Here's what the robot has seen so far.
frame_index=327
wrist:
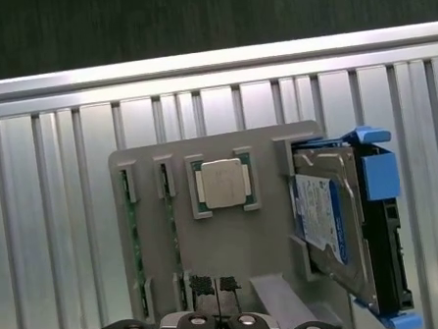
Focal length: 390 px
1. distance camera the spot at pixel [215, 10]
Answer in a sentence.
Its depth is about 1.216 m.
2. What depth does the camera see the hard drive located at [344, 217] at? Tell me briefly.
About 0.261 m from the camera.
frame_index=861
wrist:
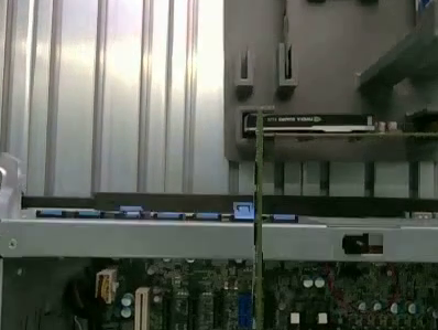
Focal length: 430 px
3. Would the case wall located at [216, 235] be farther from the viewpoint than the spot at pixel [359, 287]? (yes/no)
No.
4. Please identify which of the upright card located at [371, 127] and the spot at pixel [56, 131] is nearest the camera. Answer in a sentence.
The upright card located at [371, 127] is in front.
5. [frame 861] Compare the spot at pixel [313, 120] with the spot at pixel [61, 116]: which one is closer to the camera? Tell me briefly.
the spot at pixel [313, 120]
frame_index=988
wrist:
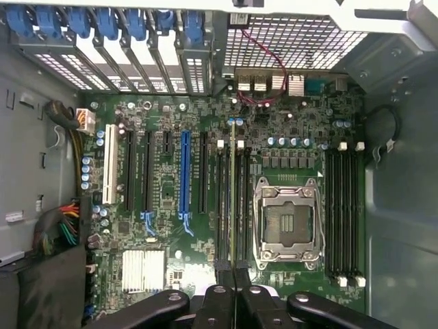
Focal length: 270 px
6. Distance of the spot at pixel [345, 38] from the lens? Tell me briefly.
Somewhere near 0.216 m.
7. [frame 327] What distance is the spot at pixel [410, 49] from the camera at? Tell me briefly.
Roughly 0.400 m from the viewpoint.
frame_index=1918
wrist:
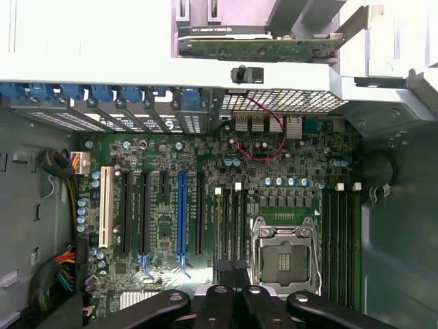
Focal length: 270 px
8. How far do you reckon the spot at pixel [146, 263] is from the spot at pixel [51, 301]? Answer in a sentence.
It's about 0.090 m.
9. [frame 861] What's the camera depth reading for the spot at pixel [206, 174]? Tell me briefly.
Roughly 0.374 m.
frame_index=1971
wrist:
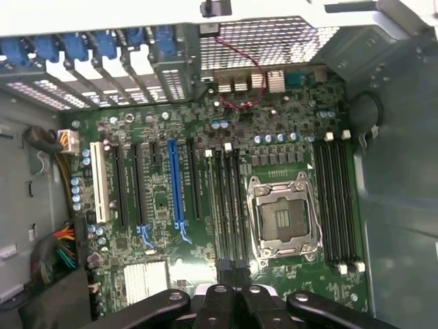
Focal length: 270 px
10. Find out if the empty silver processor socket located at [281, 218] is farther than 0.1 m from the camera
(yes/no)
Yes.
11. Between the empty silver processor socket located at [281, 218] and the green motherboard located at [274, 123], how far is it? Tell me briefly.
Straight line: 0.110 m.
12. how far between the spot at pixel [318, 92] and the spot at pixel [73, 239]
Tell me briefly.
Best guess: 0.318 m.
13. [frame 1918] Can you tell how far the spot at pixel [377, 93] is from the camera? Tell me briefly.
Roughly 0.181 m from the viewpoint.
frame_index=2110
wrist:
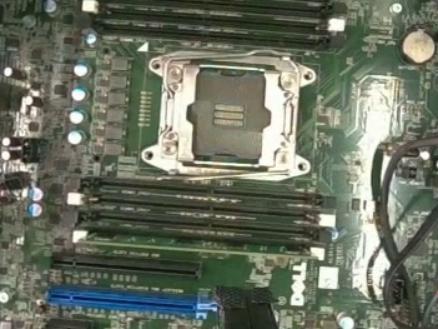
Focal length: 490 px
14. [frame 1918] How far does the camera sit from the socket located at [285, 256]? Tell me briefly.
Maybe 0.307 m.
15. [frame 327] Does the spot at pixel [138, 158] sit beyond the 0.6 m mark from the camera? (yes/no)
No.
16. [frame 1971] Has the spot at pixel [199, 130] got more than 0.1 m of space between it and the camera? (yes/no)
Yes.
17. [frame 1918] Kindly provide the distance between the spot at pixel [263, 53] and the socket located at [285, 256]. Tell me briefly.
Close to 0.225 m.
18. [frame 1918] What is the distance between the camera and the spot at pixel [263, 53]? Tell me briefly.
0.280 m.
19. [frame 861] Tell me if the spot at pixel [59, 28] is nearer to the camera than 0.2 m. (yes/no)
No.
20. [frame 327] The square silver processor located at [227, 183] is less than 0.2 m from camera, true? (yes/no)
No.
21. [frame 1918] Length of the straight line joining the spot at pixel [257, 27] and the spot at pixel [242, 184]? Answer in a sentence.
They're about 0.157 m apart.
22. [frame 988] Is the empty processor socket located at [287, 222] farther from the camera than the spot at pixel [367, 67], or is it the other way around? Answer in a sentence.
The empty processor socket located at [287, 222] is farther.
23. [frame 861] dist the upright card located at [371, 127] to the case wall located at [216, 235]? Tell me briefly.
Around 0.155 m, point to point.
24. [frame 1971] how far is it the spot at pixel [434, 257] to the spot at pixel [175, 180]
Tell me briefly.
Looks like 0.245 m.
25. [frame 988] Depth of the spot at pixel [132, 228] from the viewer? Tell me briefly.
About 0.299 m.
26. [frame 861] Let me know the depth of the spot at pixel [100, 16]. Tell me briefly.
Maybe 0.389 m.
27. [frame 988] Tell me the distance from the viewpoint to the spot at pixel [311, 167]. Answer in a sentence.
That's 0.305 m.
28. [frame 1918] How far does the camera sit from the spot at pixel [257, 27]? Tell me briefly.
Roughly 0.252 m from the viewpoint.
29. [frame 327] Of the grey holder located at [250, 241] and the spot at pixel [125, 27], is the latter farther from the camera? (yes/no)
Yes.
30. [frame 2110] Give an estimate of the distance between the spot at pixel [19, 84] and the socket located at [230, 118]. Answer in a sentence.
My estimate is 0.135 m.
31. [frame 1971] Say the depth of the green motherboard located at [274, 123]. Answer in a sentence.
The green motherboard located at [274, 123] sits about 0.315 m away.
